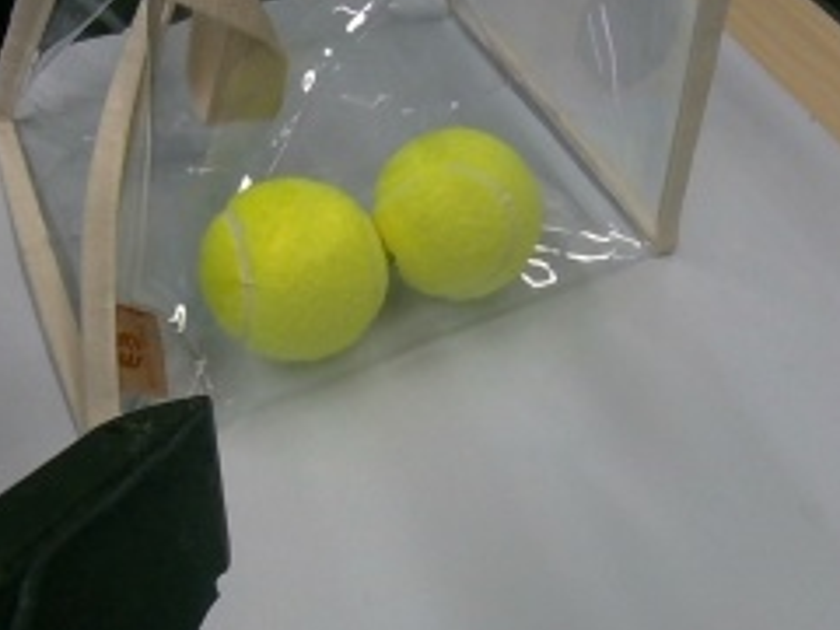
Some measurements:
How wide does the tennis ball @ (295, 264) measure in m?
about 0.064 m
